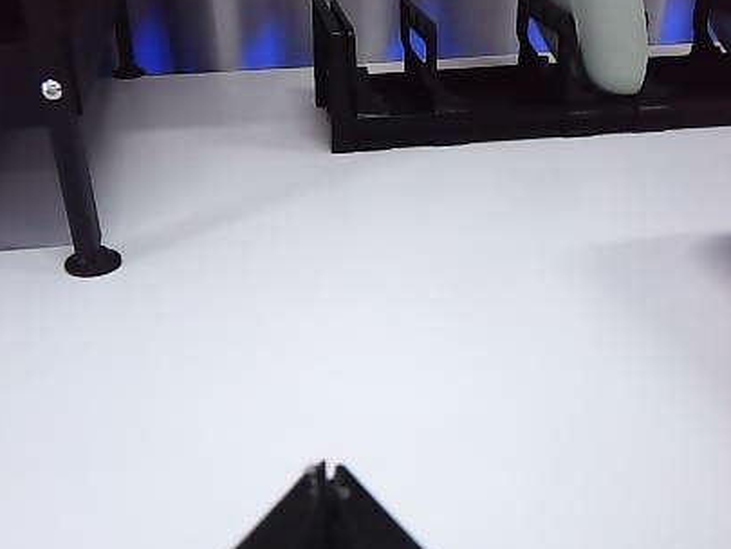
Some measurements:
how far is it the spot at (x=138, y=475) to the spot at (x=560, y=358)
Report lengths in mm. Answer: 177
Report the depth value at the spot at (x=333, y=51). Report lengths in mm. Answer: 537
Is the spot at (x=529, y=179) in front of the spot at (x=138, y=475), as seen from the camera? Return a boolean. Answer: False
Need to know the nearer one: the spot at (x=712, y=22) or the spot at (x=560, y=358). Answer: spot at (x=560, y=358)
